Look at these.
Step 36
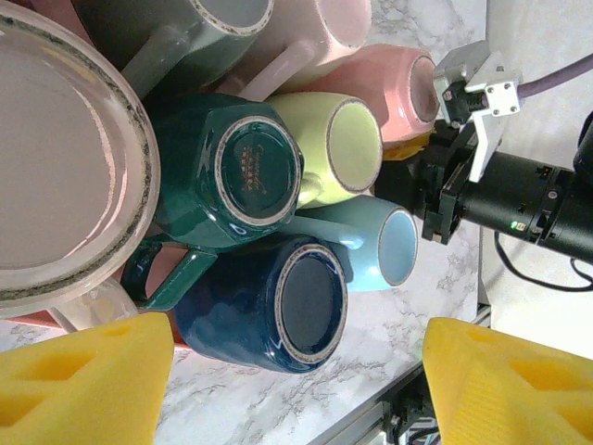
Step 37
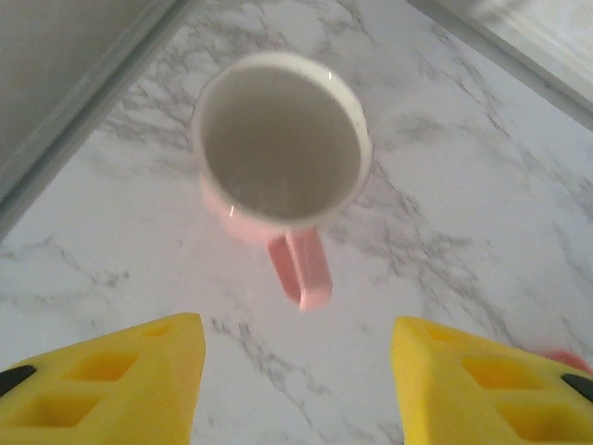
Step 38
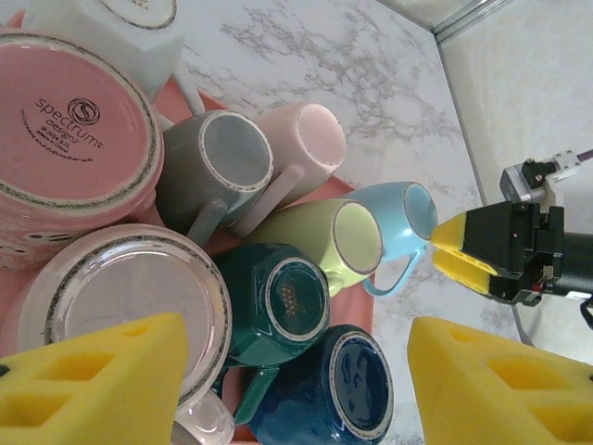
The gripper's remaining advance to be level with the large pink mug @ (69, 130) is 0.075 m.
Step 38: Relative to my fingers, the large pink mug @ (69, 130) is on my left.
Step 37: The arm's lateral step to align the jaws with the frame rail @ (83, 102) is 0.157 m left.
